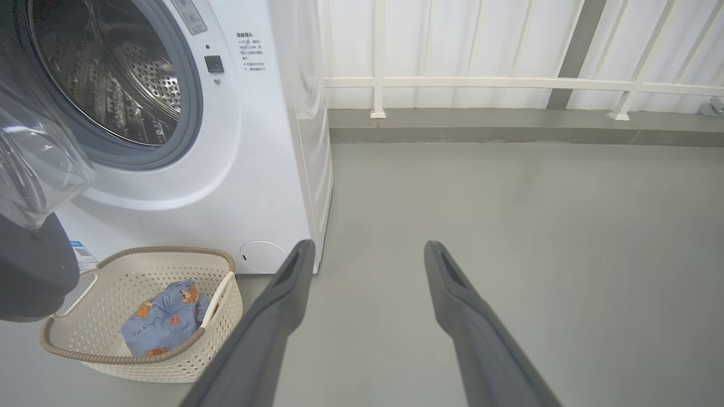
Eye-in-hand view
camera depth of the spot at <283, 289> = 80mm
lens-to-basket at <141, 362> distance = 389mm
the round cap at <262, 256> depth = 614mm
sensor-to-spot at <237, 345> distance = 63mm
the spot at <90, 116> camera distance = 523mm
farther target (the spot at <463, 109>, the spot at <197, 267>) = the spot at <463, 109>
nearest pick (the spot at <475, 79>, the spot at <452, 109>) = the spot at <475, 79>
